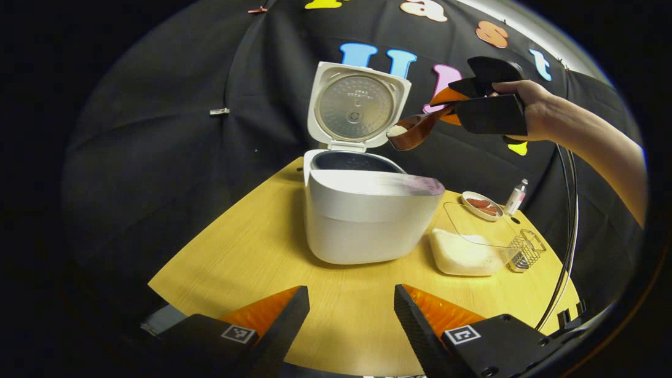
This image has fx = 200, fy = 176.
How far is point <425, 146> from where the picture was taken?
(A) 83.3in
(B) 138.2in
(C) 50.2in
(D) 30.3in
(D)
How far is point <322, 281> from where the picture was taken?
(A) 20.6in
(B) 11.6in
(B)
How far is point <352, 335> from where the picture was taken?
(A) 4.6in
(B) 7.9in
(B)
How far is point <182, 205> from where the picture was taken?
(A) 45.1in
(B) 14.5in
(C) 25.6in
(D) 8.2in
(C)
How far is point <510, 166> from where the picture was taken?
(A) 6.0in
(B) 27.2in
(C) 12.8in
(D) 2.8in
(B)
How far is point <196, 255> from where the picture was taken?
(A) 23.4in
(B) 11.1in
(B)
